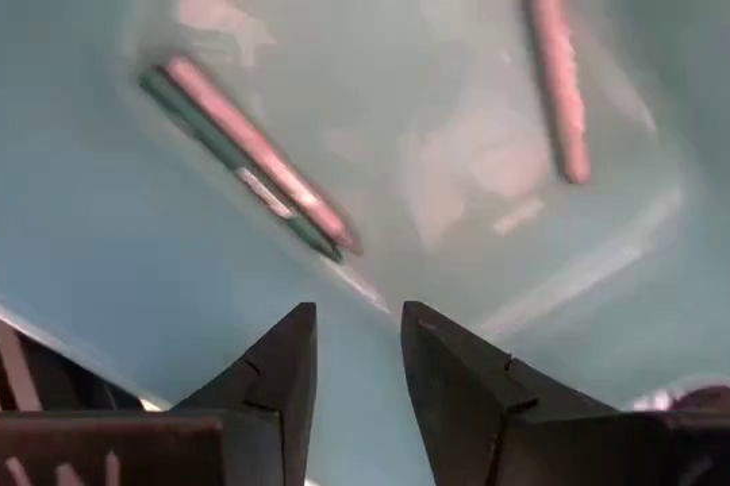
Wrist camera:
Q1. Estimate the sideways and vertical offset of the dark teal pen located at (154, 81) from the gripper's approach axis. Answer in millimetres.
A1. 58 to the left; 58 up

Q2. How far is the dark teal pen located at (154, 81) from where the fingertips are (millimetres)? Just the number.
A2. 92

